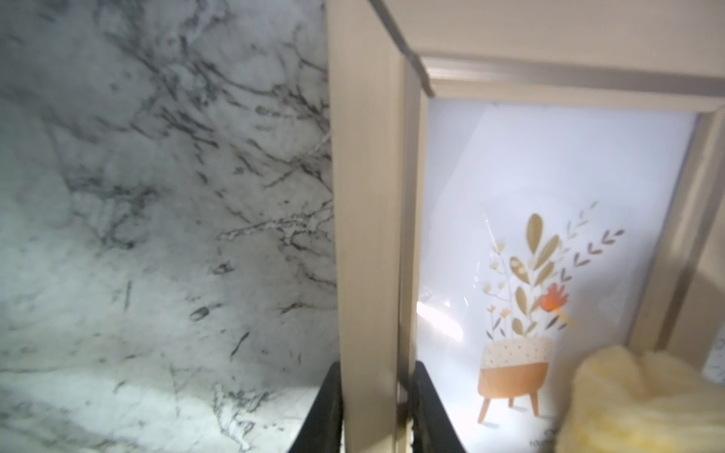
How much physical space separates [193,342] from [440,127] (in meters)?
0.102

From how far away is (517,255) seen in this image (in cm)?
8.7

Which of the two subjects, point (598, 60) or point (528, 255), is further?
point (528, 255)

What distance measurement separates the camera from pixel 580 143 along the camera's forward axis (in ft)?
0.254

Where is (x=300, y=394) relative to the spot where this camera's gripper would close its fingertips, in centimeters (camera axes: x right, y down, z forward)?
(-2.6, 0.9, 0.2)

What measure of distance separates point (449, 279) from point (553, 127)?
0.174ft

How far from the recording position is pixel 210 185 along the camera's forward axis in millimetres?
73

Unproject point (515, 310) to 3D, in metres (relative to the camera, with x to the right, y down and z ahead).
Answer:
(0.054, 0.028, 0.093)

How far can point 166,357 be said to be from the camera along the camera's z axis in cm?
8.5

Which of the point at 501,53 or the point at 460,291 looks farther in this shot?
the point at 460,291

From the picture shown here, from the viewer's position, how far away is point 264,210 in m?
0.077

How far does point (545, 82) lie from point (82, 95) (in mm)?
118

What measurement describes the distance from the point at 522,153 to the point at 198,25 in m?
0.093

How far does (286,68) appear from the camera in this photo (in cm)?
6.8

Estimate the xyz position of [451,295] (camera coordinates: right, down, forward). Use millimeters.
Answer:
(29, 21, 88)

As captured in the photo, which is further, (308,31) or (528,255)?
(528,255)

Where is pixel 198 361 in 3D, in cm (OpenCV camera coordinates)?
(-5.8, 4.3, 8.7)

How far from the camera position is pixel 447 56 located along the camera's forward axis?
0.203 feet

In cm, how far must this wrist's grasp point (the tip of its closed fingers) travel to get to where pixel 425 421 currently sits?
3.2

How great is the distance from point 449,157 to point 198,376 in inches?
4.29

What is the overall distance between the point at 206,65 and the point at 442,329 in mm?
103

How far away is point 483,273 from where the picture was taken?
0.087m

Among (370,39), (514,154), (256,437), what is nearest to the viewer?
(370,39)

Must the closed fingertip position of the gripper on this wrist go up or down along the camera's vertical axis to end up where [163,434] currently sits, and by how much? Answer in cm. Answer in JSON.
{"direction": "down", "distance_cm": 2.0}

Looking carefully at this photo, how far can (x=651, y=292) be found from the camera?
0.322ft

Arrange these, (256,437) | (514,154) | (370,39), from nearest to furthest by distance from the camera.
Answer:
1. (370,39)
2. (514,154)
3. (256,437)

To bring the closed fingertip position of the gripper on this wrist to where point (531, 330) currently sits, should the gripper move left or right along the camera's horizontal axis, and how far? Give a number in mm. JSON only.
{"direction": "right", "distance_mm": 62}
